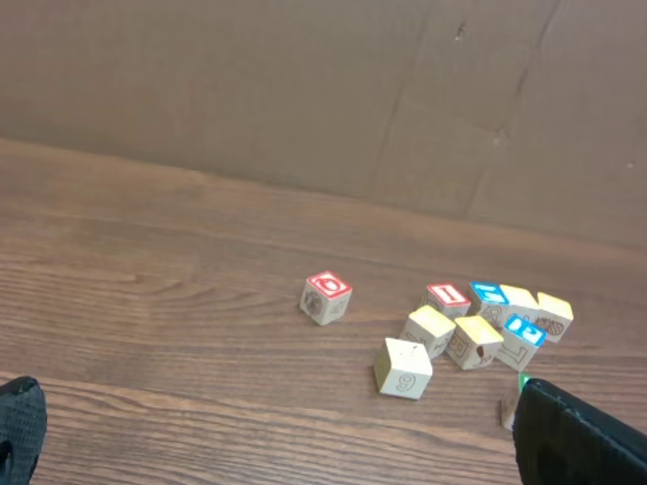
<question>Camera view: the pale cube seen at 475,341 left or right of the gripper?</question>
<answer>right</answer>
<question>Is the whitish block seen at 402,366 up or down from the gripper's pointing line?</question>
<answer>down</answer>
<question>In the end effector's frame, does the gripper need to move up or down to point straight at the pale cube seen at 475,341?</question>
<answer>down</answer>
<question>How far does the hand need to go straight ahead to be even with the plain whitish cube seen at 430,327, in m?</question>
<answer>~0.222 meters</answer>
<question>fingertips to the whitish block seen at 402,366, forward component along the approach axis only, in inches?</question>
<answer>~6.9 inches</answer>
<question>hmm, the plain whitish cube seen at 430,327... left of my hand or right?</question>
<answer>right</answer>
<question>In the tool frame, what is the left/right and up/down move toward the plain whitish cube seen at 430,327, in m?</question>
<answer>right by 0.126 meters, then down by 0.145 meters</answer>
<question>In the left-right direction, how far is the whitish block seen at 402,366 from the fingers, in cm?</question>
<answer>right by 9.1 centimeters</answer>
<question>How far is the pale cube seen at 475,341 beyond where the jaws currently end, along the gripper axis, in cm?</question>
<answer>~21.4 centimeters</answer>
